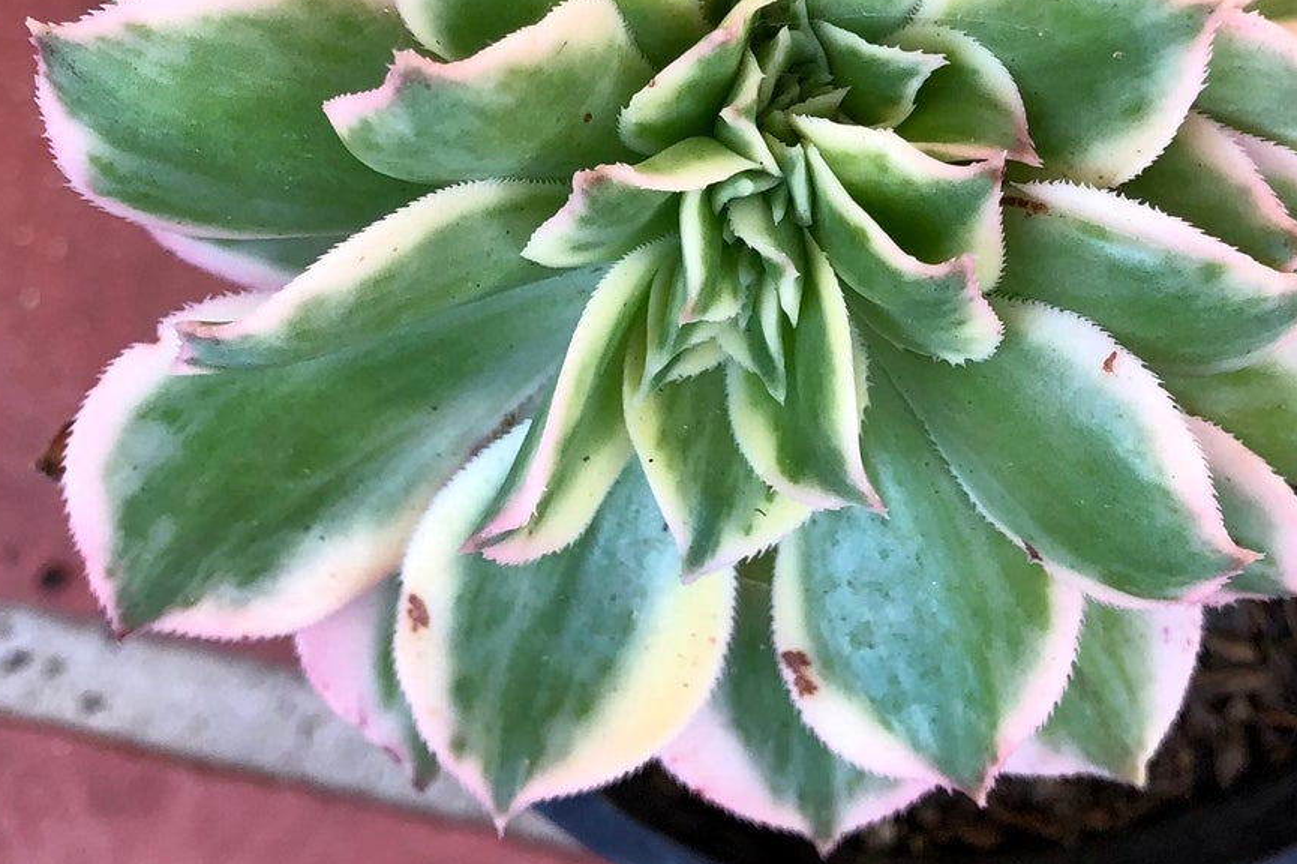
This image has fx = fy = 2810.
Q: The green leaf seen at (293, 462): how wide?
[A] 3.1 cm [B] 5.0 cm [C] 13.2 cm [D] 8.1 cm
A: [A] 3.1 cm
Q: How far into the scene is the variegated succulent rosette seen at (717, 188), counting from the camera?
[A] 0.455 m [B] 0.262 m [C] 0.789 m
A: [B] 0.262 m
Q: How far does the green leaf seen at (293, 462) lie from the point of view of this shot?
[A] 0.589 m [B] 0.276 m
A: [B] 0.276 m
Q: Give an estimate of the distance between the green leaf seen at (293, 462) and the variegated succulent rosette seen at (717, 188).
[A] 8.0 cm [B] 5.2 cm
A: [B] 5.2 cm
